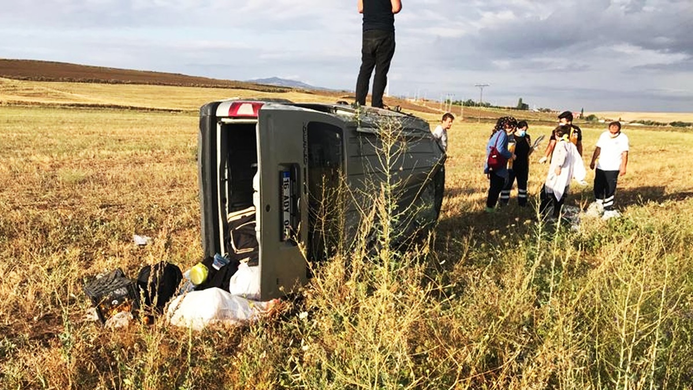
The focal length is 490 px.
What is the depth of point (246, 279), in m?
4.08
